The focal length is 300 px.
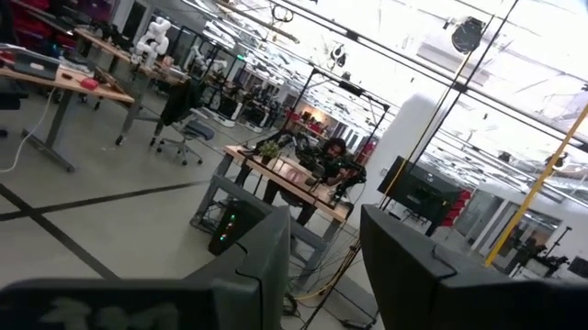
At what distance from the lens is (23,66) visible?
1869 millimetres

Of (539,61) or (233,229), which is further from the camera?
(539,61)

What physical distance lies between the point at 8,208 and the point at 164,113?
227.1cm

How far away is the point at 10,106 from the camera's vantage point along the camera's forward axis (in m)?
2.262

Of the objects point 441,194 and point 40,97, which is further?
point 40,97

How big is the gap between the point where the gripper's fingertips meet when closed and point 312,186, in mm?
2628

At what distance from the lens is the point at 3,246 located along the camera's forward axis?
161.5 cm

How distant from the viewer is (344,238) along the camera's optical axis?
3093mm

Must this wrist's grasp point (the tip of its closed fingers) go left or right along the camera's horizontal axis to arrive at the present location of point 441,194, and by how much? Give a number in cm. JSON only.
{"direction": "right", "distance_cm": 121.6}

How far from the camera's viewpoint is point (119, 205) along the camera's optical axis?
250.1 centimetres

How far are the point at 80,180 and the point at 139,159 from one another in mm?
970

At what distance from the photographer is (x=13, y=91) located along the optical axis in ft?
7.368

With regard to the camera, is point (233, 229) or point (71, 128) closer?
point (233, 229)

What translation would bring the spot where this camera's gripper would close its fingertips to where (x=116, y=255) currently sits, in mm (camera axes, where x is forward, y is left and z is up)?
(1877, 1217, -585)

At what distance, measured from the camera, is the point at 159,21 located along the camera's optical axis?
3.250 m

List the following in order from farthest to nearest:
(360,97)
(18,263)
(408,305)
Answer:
(360,97), (18,263), (408,305)

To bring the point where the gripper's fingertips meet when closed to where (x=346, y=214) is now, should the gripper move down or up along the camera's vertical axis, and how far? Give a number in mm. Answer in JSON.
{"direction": "down", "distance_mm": 406}

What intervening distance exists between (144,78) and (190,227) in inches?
74.99

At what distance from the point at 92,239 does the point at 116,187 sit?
2.660 ft

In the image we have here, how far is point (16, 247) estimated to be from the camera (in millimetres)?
1649

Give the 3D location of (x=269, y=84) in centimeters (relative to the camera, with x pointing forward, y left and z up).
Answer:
(482.8, 41.4, 132.2)

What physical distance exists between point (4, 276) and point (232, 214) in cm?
143.0

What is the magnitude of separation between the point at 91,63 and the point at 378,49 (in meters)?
2.888

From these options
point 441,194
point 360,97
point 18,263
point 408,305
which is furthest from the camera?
point 360,97

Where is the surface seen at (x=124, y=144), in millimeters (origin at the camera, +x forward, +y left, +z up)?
(3600, 2080, 264)

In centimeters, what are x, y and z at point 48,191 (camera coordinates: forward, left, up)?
(217.7, 182.9, -18.6)

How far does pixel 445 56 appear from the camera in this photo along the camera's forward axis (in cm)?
381.2
